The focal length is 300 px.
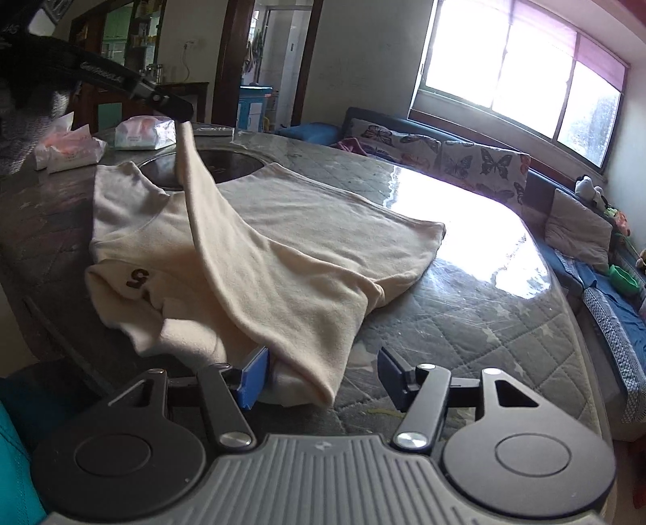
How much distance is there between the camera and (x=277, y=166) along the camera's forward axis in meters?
0.443

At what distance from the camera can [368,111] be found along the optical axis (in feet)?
5.914

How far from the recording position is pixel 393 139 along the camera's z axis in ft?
5.628

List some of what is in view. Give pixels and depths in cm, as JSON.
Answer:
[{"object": "quilted table", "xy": [464, 315], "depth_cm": 24.9}, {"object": "cream sweater", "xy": [283, 226], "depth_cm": 30.8}]

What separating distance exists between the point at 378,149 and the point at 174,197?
1.685m

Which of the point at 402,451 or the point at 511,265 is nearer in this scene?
the point at 402,451

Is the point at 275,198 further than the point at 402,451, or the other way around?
the point at 275,198

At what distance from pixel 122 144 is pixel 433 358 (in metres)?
0.672

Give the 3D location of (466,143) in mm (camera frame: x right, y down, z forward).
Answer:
(903, -861, 1607)

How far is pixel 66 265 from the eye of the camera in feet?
0.662

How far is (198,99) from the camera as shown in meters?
2.163

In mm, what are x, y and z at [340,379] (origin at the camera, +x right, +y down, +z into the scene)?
(9, 55, 161)

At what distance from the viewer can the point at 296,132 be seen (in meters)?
1.425

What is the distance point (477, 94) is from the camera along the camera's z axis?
207.3 centimetres

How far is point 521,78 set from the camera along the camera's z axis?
5.903ft

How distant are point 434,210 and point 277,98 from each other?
4.245m

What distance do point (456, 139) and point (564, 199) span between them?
0.877 m

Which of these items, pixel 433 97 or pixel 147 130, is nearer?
pixel 147 130
